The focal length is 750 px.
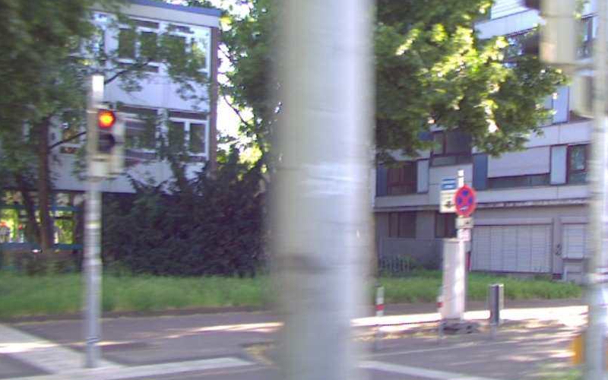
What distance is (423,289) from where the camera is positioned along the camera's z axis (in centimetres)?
2036

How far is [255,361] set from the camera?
9.81 meters

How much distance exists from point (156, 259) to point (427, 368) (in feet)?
59.3

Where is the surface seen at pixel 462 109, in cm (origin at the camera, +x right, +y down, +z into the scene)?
(376, -182, 1819)

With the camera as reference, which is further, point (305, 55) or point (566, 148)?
point (566, 148)

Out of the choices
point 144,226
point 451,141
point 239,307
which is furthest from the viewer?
point 451,141

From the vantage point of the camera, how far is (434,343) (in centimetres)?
1223

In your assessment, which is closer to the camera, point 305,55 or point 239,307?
point 305,55

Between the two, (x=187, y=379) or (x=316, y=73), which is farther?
(x=187, y=379)

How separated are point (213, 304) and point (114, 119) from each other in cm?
1894

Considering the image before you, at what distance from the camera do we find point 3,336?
1132cm

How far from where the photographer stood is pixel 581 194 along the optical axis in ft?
111

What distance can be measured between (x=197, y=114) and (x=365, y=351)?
26.6 m

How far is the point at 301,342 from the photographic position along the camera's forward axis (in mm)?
12519

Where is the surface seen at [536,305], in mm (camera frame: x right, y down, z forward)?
(6149, 2943, 19722)

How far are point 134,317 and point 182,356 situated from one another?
446cm

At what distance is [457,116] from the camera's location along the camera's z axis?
20.8 metres

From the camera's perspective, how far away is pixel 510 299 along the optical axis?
21.5m

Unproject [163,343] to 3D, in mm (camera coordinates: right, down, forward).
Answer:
(-2124, 2238, 11292)

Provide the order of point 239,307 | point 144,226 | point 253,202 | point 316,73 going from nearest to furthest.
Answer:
point 316,73
point 239,307
point 144,226
point 253,202

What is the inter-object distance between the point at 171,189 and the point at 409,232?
606 inches

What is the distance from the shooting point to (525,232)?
3611cm

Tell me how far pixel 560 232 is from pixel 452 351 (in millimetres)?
25611
